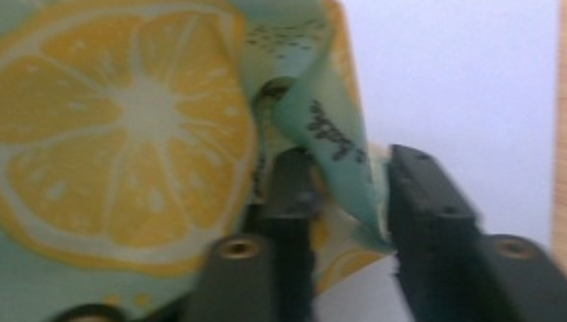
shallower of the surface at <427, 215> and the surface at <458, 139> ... The surface at <427, 215>
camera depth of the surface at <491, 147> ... 20.5 cm
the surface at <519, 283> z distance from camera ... 6.2 cm
